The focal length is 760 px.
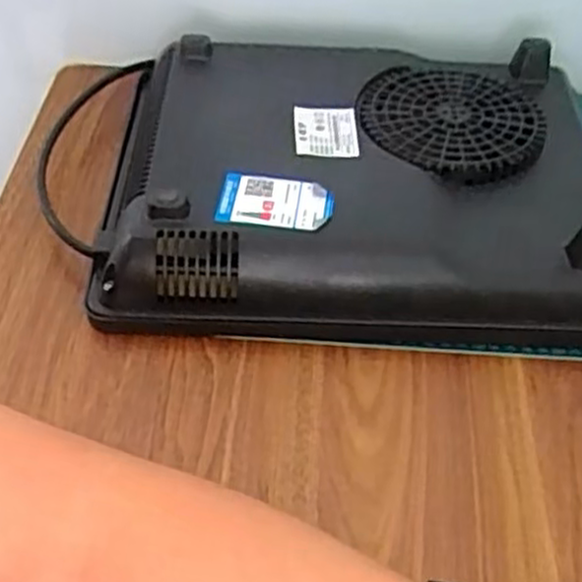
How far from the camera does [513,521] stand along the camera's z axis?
1.225 ft

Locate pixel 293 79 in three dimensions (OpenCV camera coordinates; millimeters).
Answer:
(2, -148, 564)

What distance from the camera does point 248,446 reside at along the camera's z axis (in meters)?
0.400

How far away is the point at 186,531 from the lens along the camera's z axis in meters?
0.276

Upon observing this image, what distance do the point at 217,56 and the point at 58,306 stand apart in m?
0.237

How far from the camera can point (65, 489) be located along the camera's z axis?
0.276 meters

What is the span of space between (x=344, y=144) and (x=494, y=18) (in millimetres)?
423

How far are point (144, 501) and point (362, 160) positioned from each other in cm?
28.7

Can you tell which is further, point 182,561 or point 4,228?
point 4,228

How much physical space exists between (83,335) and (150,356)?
44 millimetres

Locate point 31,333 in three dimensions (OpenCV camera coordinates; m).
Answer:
(-0.152, 0.026, 0.446)

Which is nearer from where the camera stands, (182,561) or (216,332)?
(182,561)

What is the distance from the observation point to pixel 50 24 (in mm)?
1186

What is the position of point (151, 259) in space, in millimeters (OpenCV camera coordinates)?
(-83, -18, 456)

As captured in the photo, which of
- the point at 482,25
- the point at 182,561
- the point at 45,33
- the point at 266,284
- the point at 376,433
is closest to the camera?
the point at 182,561

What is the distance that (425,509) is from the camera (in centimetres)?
37.7

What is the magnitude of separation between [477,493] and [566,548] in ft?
0.167

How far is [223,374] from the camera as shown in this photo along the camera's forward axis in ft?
1.426

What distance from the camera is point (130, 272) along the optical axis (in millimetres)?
454

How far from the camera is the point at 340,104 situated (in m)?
0.536

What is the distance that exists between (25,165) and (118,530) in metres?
0.360

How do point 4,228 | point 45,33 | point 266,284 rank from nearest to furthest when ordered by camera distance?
1. point 266,284
2. point 4,228
3. point 45,33
